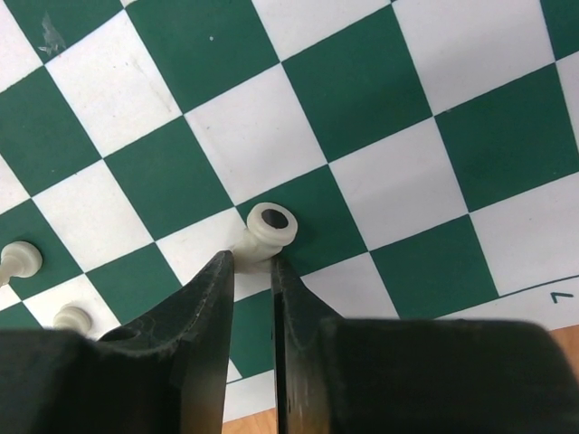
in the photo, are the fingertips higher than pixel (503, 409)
Yes.
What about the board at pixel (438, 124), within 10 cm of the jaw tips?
Yes.
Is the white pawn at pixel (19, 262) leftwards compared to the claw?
Yes.
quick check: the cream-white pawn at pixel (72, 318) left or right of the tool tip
Left.
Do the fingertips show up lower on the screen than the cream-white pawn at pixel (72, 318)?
No.
